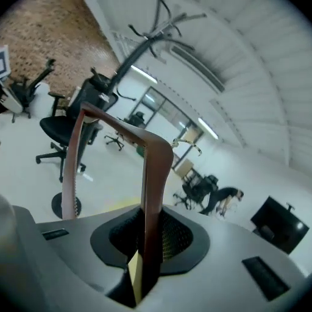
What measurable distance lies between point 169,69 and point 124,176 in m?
3.311

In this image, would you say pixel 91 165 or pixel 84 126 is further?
pixel 91 165

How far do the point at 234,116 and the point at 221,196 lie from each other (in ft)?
7.932

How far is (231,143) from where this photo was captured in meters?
3.446

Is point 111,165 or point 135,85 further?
point 135,85

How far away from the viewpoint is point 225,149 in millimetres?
3590

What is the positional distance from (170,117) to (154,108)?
0.844 metres

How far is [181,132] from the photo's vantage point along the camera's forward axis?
4349 millimetres

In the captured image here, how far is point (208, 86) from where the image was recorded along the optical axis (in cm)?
177.8

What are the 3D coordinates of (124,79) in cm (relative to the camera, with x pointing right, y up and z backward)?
(-136.5, 339.7, -325.6)

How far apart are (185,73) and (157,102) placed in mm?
2108

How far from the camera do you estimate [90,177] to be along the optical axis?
1.156m

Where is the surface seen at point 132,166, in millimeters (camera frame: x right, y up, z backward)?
(-623, -262, -2330)

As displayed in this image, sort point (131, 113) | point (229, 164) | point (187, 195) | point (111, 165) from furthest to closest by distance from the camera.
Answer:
1. point (131, 113)
2. point (229, 164)
3. point (187, 195)
4. point (111, 165)

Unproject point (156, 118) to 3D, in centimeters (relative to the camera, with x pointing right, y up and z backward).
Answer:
(4.9, 173.5, -415.9)

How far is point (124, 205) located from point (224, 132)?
4344mm

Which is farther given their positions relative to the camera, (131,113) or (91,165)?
(131,113)

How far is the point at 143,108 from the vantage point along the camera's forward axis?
3975mm

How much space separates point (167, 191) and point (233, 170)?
2.534 m

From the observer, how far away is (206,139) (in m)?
4.219

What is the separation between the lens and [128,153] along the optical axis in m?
2.791

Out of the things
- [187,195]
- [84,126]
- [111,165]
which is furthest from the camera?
[187,195]

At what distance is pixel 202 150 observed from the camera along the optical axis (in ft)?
14.093
